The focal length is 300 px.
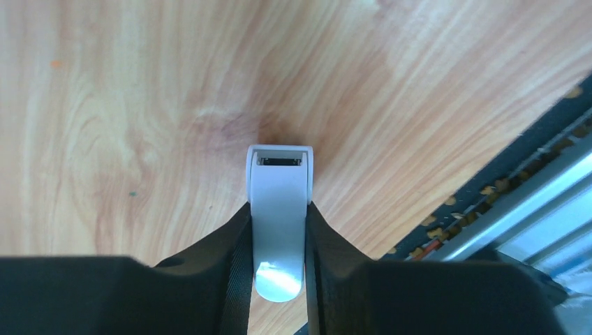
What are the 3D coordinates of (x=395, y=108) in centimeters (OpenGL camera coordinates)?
(4.4, 2.5, -13.0)

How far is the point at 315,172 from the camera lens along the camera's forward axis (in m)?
0.153

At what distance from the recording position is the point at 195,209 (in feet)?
0.572

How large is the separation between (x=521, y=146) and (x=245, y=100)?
146mm

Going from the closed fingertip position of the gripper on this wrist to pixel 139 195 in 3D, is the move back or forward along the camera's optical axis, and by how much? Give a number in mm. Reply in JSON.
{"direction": "forward", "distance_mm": 22}

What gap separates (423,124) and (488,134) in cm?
3.0

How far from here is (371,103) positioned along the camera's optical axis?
0.426 ft

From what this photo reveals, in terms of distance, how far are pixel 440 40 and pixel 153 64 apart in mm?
116

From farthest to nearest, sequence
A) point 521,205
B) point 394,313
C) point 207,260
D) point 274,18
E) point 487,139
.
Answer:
1. point 521,205
2. point 487,139
3. point 274,18
4. point 207,260
5. point 394,313

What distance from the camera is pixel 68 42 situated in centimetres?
12.3

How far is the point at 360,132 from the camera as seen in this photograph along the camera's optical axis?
0.453 feet

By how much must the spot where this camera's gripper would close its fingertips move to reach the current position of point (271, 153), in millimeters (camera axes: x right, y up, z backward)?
(-3, 24, 24)

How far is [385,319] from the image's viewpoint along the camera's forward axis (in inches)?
1.23

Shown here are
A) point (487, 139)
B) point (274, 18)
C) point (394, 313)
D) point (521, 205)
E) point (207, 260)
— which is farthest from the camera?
point (521, 205)

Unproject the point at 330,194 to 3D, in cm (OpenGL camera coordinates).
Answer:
(2.0, -1.5, -16.1)

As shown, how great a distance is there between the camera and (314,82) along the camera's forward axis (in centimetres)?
12.6

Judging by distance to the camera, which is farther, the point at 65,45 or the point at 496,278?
the point at 65,45

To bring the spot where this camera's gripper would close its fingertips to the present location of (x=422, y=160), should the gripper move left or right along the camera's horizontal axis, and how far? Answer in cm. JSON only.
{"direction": "right", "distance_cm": 6.8}

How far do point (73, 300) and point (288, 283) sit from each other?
107mm

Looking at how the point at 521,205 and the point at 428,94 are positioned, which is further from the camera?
the point at 521,205

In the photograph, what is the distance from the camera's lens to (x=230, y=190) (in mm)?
164

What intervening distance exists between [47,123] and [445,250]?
23.6 centimetres

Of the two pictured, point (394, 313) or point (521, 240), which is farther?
point (521, 240)

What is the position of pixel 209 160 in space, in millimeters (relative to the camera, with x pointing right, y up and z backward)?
(-43, 3, -153)

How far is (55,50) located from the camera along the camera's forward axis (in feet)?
0.411

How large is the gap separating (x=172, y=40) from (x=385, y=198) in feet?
0.412

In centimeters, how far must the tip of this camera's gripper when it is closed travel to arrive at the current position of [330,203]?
3.1
